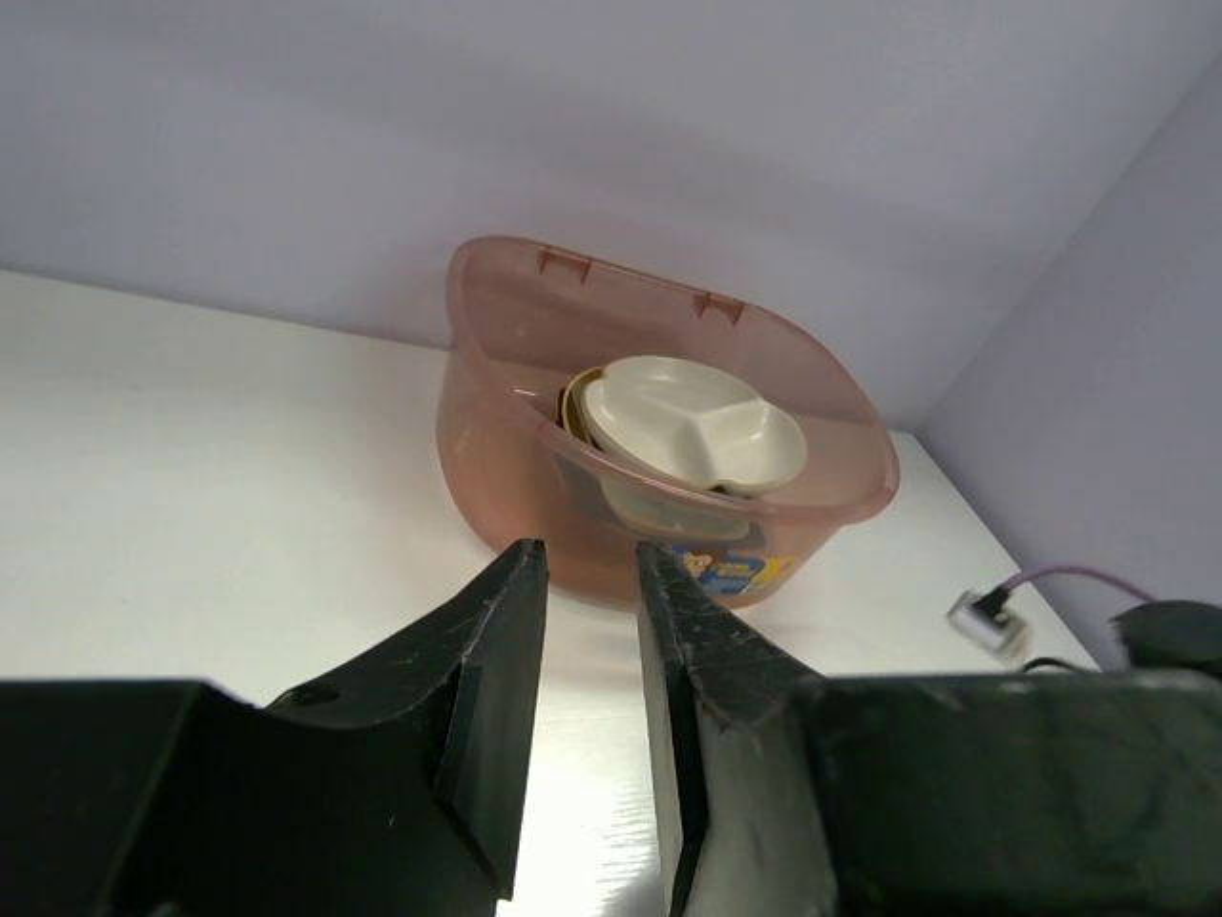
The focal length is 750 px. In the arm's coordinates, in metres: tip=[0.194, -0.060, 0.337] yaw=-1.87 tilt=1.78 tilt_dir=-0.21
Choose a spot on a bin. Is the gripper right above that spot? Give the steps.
Bin: at (518, 461)
Going straight down, the gripper lands: below the image
Gap right in the image ≈ 0.019 m
Gap up in the image ≈ 0.303 m
Image right, in the arm's axes = (cos(yaw), sin(yaw)) = (cos(-1.87), sin(-1.87)) = (-0.295, -0.956)
Image up, in the arm's axes = (-sin(yaw), cos(yaw)) = (0.956, -0.295)
Move = gap right * image right + gap up * image up = 0.019 * (-0.295, -0.956) + 0.303 * (0.956, -0.295) = (0.284, -0.108) m
Target = tip + move = (0.194, -0.060) + (0.284, -0.108) = (0.478, -0.168) m
Length of the move = sqrt(0.284^2 + (-0.108)^2) = 0.304 m
Lined up (within 0.02 m)? 0.304 >= 0.02, so no
